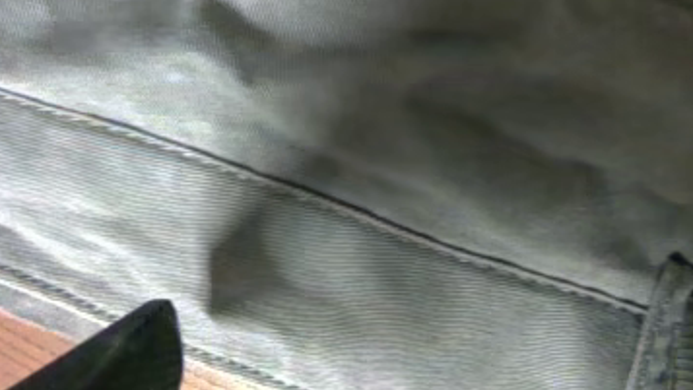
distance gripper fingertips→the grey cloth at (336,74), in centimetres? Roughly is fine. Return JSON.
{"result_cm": 5}
